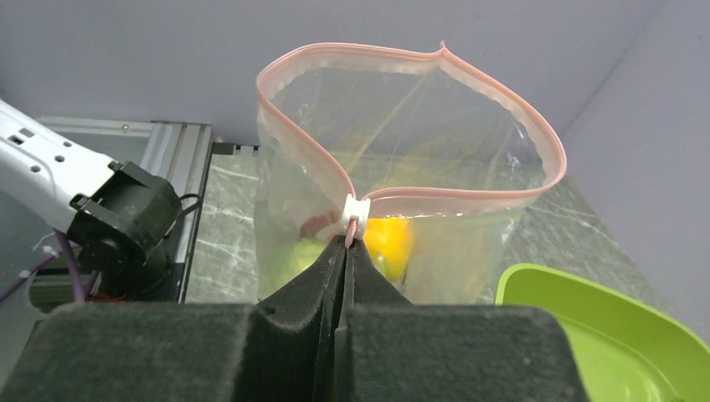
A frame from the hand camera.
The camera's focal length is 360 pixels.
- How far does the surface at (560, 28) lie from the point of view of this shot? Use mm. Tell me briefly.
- I'd say 599 mm.
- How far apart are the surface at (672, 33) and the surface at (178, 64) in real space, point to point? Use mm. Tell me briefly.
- It's about 780 mm.
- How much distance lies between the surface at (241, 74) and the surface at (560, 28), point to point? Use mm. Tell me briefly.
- Around 530 mm.
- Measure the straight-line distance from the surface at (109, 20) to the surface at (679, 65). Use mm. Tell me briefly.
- About 850 mm, straight-line.
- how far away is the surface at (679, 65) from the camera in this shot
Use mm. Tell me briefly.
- I'd say 567 mm.
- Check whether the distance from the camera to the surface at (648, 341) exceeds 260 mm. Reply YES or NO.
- YES
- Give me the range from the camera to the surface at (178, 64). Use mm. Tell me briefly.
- Around 546 mm.
